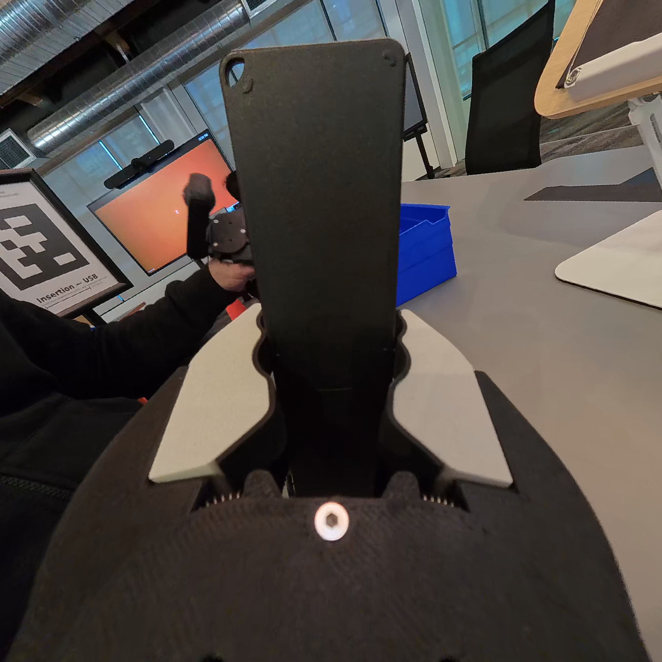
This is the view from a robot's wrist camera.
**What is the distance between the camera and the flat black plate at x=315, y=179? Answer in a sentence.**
The distance from the camera to the flat black plate at x=315, y=179 comes out to 8.0 cm.

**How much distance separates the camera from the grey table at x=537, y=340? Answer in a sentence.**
The camera is separated from the grey table at x=537, y=340 by 25.9 cm.

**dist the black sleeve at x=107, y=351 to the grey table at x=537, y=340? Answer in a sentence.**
The distance from the black sleeve at x=107, y=351 to the grey table at x=537, y=340 is 55.9 cm.

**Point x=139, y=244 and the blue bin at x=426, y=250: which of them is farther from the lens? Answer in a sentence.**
Comparing how far point x=139, y=244 and the blue bin at x=426, y=250 are from the camera, the farther is point x=139, y=244.

